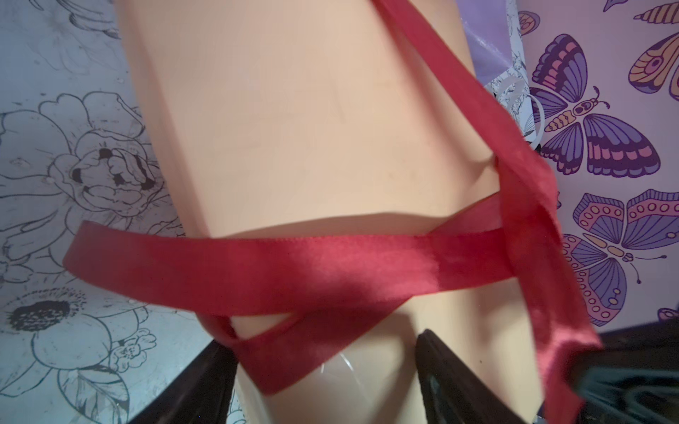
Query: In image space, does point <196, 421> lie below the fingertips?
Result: yes
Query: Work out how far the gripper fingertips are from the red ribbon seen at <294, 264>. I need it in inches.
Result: 1.8
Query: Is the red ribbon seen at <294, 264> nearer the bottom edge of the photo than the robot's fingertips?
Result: no
